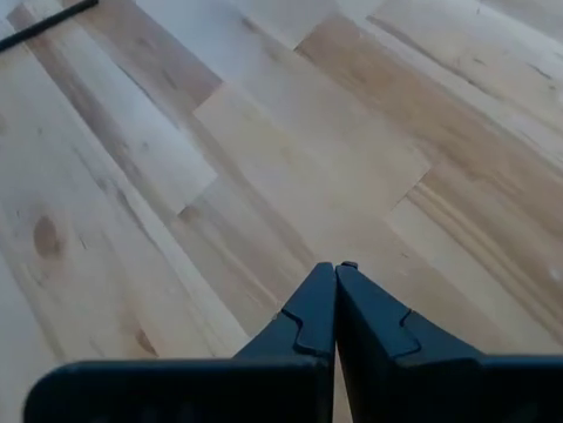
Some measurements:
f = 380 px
Find the distance between the brush seen at (21,38) and the spot at (176,294).
Looks like 275 mm.
Please tell me the depth of the spot at (176,294) as seen from the camera.
It's roughly 211 mm from the lens.
Distance of the brush seen at (21,38) from the lens?
Maybe 329 mm.
Based on this photo, what's the distance between the spot at (479,199) and the spot at (255,348)?
Straight line: 156 mm.
